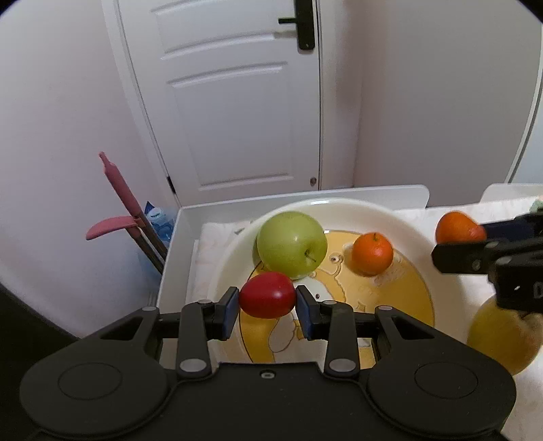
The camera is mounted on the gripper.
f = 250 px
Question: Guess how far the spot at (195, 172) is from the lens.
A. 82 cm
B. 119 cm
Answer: B

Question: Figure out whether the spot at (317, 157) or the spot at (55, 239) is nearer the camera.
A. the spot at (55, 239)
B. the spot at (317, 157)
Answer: A

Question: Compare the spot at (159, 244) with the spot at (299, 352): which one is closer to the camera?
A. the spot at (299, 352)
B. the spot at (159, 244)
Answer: A

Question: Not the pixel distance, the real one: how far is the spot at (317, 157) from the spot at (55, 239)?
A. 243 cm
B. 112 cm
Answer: B

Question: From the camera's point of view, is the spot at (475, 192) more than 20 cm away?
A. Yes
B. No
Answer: A

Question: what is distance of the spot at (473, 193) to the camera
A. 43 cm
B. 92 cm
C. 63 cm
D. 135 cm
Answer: A

